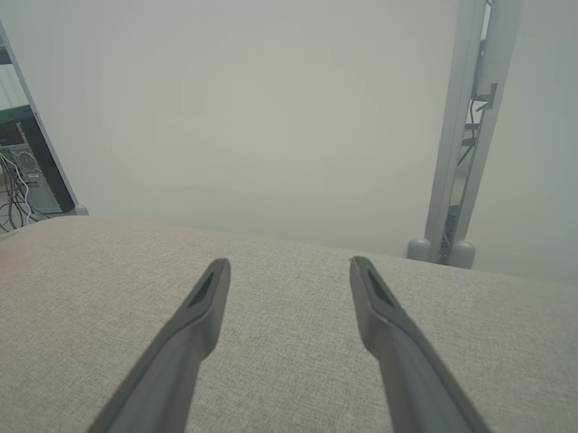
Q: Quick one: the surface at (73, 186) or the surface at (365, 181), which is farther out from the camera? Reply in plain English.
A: The surface at (73, 186) is deeper.
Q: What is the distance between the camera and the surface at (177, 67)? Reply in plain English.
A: Approximately 59.4 cm.
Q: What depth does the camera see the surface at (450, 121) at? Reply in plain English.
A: The depth is 47.1 cm.
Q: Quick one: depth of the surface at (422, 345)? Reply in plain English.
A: Roughly 6.9 cm from the viewpoint.
